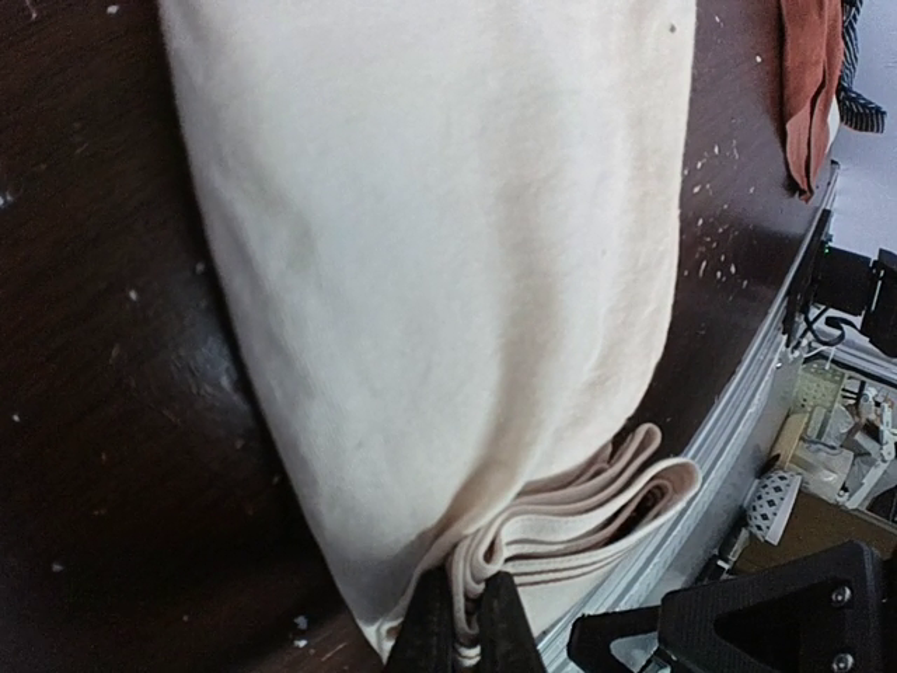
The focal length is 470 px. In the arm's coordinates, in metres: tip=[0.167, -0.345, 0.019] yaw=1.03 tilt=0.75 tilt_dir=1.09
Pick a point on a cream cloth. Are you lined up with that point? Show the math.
Cream cloth: at (437, 181)
Going straight down, the gripper lands at: (428, 559)
Offset right in the image: about -0.001 m
Offset up in the image: about 0.082 m
Image right, in the arm's axes = (cos(yaw), sin(yaw)) = (cos(1.03), sin(1.03)) = (0.515, 0.857)
Image up, in the arm's axes = (-sin(yaw), cos(yaw)) = (-0.857, 0.515)
Move = offset right * image right + offset up * image up = -0.001 * (0.515, 0.857) + 0.082 * (-0.857, 0.515) = (-0.071, 0.041) m
New position = tip + move = (0.167, -0.345) + (-0.071, 0.041) = (0.096, -0.304) m
Distance to move = sqrt((-0.071)^2 + 0.041^2) = 0.082 m
Lined up (within 0.02 m)? 0.082 >= 0.02, so no
